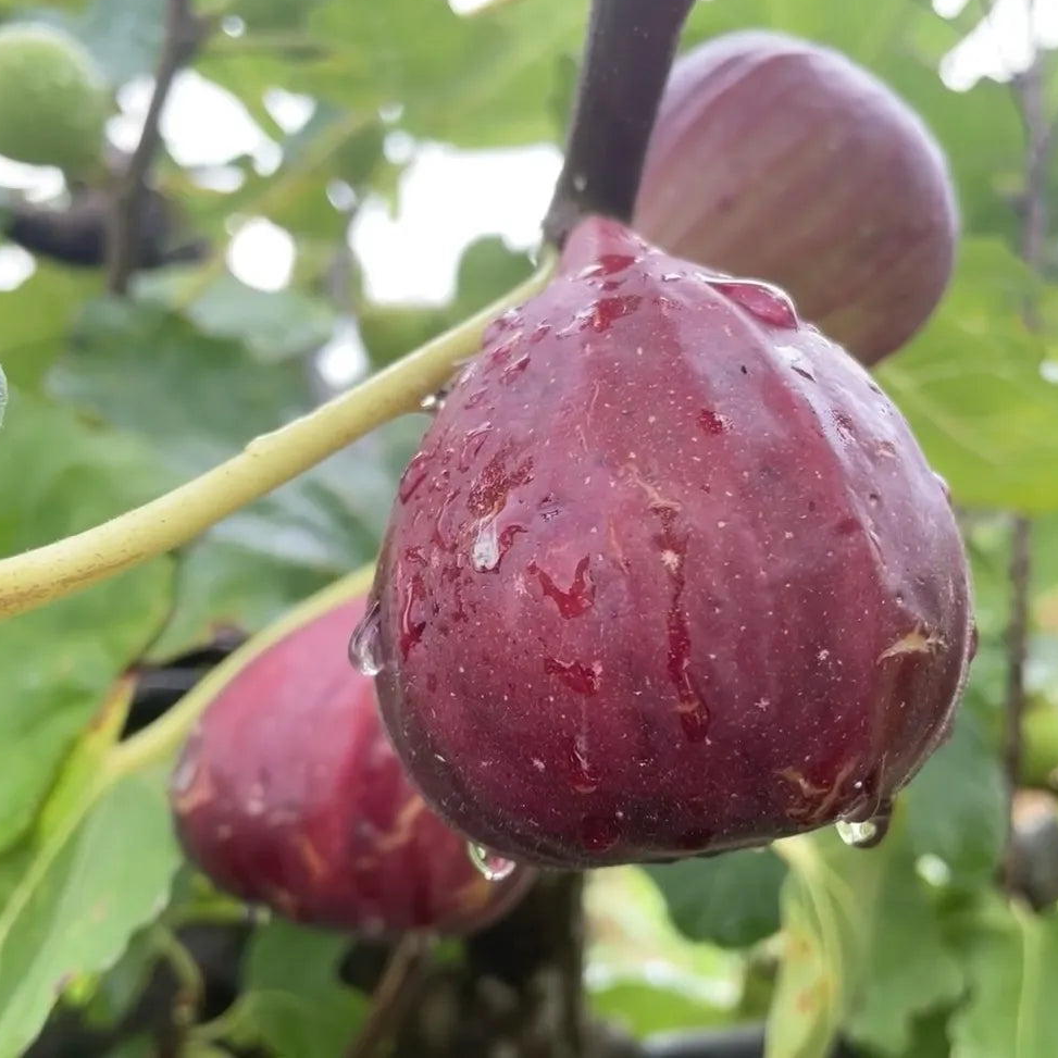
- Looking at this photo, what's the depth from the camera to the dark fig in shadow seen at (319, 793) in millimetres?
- 239 mm
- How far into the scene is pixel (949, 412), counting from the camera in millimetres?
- 305 mm
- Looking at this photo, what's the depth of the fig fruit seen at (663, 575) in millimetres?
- 173 mm
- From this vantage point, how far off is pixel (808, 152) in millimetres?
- 230 mm
